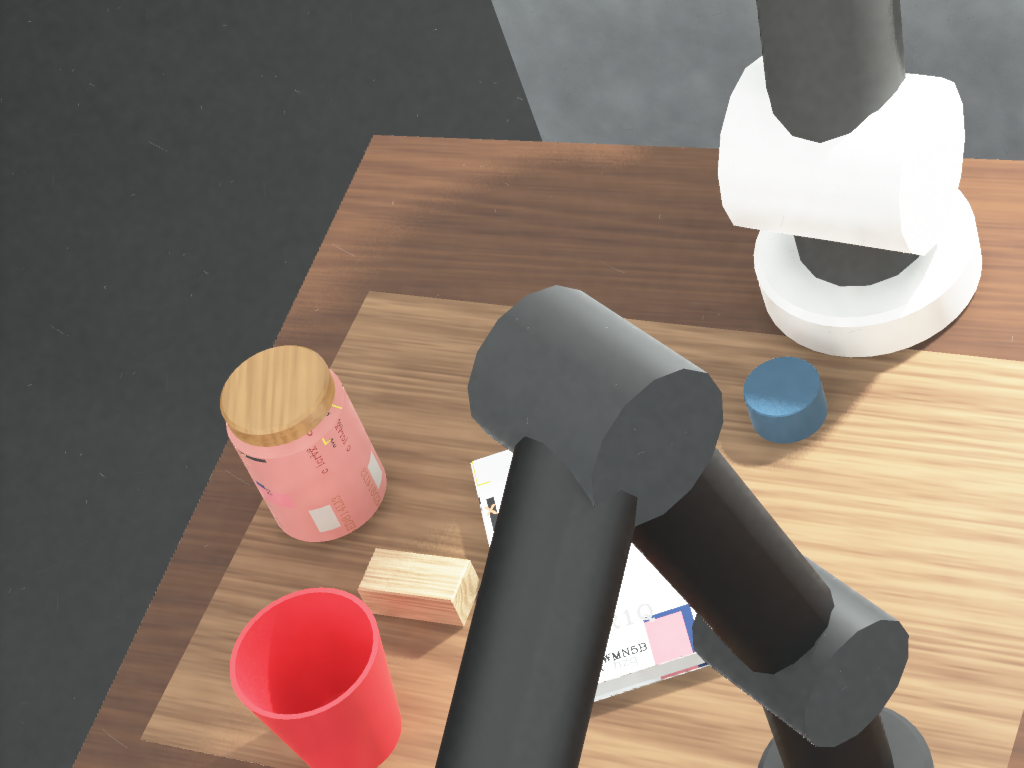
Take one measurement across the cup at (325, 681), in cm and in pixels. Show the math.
Actual span ~ 7.9 cm
Endpoints: (243, 703), (387, 666)
Apparent span = sqrt((387 - 243)**2 + (703 - 666)**2) = 149 px
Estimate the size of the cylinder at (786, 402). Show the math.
Actual span ~ 4.9 cm
Endpoints: (773, 359), (798, 440)
Apparent span = sqrt((798 - 773)**2 + (440 - 359)**2) = 85 px
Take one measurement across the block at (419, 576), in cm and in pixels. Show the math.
Actual span ~ 3.7 cm
Endpoints: (414, 618), (423, 554)
Apparent span = sqrt((423 - 414)**2 + (618 - 554)**2) = 65 px
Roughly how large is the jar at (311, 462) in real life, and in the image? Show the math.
Actual span ~ 12.0 cm
Endpoints: (257, 353), (346, 533)
Apparent span = sqrt((346 - 257)**2 + (533 - 353)**2) = 201 px
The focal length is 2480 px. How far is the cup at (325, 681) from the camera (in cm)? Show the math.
Distance from the camera = focal length * actual span / apparent span = 2480 * 7.9 / 149 = 131.5 cm
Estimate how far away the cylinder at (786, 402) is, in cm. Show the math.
Distance from the camera = focal length * actual span / apparent span = 2480 * 4.9 / 85 = 143.0 cm
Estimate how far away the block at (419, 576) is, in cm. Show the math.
Distance from the camera = focal length * actual span / apparent span = 2480 * 3.7 / 65 = 141.2 cm
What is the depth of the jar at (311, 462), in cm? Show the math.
Distance from the camera = focal length * actual span / apparent span = 2480 * 12.0 / 201 = 148.1 cm
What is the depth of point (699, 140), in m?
1.94
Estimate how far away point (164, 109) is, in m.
3.05
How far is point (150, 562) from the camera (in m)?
2.57
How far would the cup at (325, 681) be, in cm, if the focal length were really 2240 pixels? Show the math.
Distance from the camera = focal length * actual span / apparent span = 2240 * 7.9 / 149 = 118.8 cm
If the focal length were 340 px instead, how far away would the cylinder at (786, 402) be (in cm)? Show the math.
Distance from the camera = focal length * actual span / apparent span = 340 * 4.9 / 85 = 19.6 cm
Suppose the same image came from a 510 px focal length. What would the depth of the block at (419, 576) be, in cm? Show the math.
Distance from the camera = focal length * actual span / apparent span = 510 * 3.7 / 65 = 29.0 cm
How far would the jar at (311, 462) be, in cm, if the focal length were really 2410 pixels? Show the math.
Distance from the camera = focal length * actual span / apparent span = 2410 * 12.0 / 201 = 143.9 cm
